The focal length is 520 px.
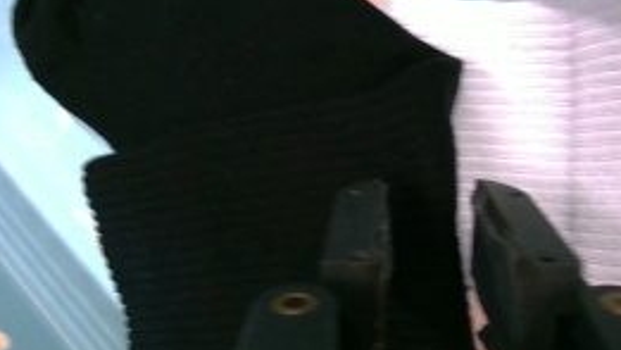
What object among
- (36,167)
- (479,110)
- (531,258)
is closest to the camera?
(531,258)

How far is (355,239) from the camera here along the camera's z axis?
3.13 inches

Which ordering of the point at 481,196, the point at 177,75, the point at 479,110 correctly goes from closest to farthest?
1. the point at 481,196
2. the point at 479,110
3. the point at 177,75

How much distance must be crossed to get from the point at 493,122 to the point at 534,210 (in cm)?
4.1

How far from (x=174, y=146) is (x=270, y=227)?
3.6 cm

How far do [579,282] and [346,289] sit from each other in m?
0.033

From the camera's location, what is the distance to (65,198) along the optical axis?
0.613ft

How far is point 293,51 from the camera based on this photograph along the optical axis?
0.444ft

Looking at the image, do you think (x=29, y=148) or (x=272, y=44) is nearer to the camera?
(x=272, y=44)

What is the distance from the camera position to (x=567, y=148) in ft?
0.371

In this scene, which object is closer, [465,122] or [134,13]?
[465,122]

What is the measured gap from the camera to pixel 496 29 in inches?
4.78

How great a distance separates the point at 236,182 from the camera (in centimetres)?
11.8

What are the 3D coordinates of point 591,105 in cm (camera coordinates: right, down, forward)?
(6.4, -1.6, 11.0)

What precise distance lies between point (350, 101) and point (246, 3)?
0.043 m

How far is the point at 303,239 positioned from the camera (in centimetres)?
11.1

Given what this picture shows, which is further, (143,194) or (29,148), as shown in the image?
(29,148)

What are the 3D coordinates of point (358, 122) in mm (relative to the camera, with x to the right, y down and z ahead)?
(11, -12, 117)

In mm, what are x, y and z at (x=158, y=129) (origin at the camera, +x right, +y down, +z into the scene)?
(-41, -12, 148)

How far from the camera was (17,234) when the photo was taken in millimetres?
191

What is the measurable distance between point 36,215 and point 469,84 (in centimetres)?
15.2

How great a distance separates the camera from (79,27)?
0.550ft

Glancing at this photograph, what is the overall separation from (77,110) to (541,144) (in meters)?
0.133
